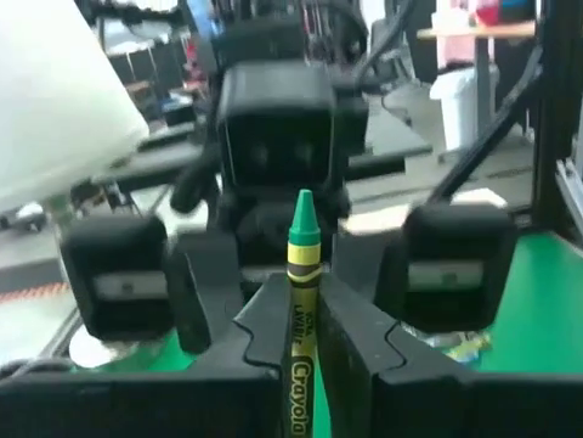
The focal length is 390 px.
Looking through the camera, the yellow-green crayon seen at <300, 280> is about 9.6 cm away.
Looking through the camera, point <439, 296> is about 18.1 cm away.
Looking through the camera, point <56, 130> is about 33.1 cm away.
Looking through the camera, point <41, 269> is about 290.4 cm away.
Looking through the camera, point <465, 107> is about 318.4 cm away.
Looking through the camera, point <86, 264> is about 15.7 cm away.
